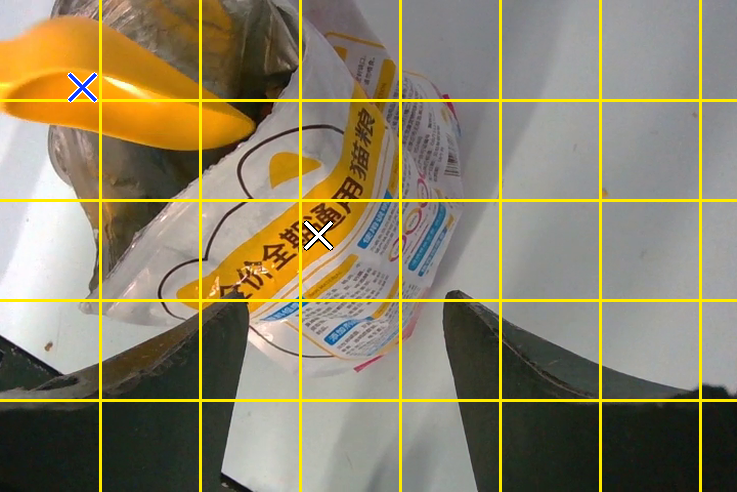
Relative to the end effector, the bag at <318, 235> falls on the left.
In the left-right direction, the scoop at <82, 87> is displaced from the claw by one hundred eighteen millimetres to the left.
